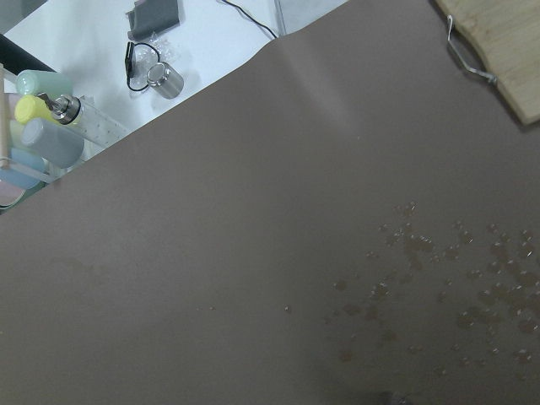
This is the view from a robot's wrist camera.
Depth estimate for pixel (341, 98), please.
53.5 cm.
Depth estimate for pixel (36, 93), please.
73.1 cm.
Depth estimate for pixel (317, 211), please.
50.6 cm.
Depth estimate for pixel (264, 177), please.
54.9 cm.
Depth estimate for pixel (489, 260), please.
41.6 cm.
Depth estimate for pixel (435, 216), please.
44.9 cm.
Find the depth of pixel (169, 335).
53.8 cm.
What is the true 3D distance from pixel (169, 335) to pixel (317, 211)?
26.5 cm.
